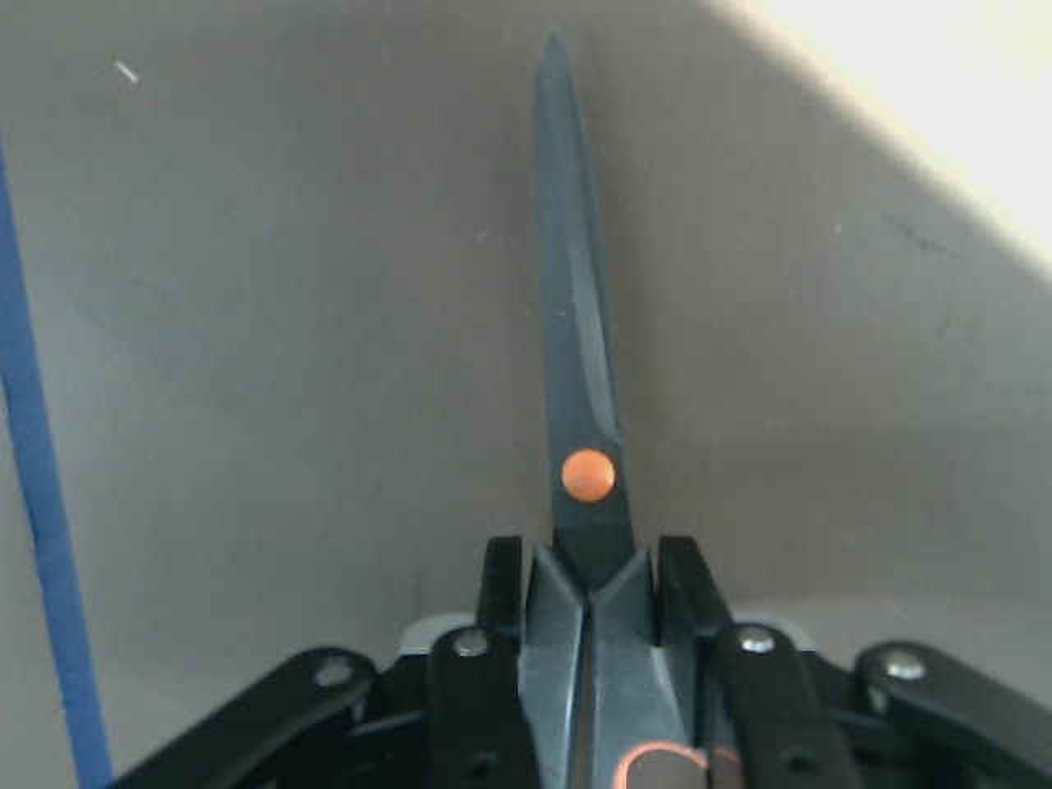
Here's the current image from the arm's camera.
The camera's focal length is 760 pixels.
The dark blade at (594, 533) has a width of 1.1cm.
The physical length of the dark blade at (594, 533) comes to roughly 9.7cm.
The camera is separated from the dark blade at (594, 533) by 13.9cm.
